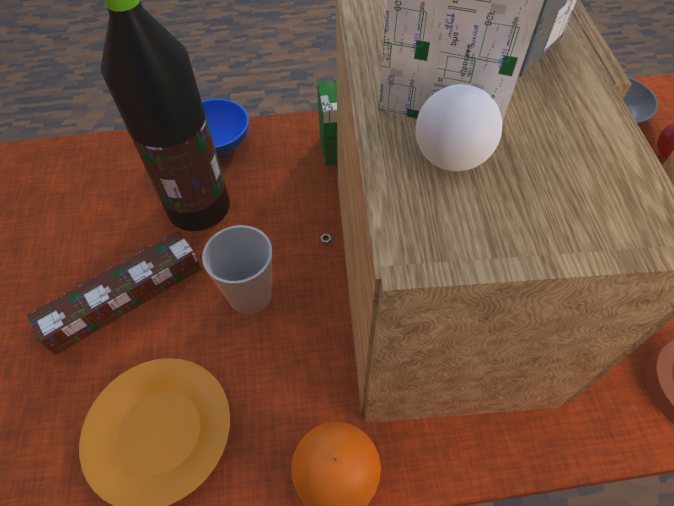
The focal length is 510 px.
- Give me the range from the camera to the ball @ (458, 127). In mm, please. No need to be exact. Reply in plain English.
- It's about 316mm away.
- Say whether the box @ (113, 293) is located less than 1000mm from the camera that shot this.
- yes
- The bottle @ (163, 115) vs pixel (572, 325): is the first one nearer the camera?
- no
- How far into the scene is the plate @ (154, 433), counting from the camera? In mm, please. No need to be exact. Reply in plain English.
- It's roughly 535mm from the lens.
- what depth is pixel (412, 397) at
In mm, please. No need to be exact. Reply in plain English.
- About 483mm.
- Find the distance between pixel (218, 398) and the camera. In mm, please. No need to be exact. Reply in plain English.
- It's 545mm away.
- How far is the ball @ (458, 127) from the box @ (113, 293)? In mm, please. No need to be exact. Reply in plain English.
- Estimated: 452mm.
